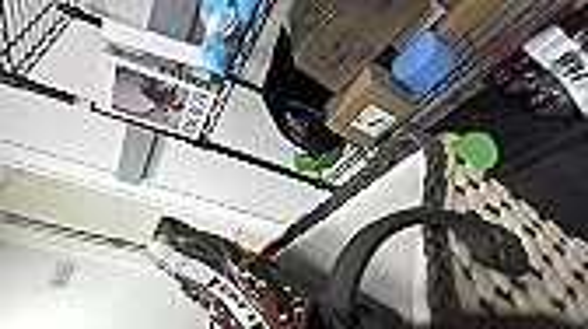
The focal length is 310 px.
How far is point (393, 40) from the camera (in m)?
0.70
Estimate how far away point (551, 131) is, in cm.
95.0
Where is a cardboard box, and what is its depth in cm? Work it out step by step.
Position in the image: (372, 106)
Edge pixels: (341, 134), (396, 85)
Apparent size = √((396 − 341)² + (134 − 85)²) = 74 px
True size ≈ 17.3 cm
Depth = focal length × true size / apparent size = 310 × 17.3 / 74 = 72.5 cm
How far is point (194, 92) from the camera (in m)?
0.75
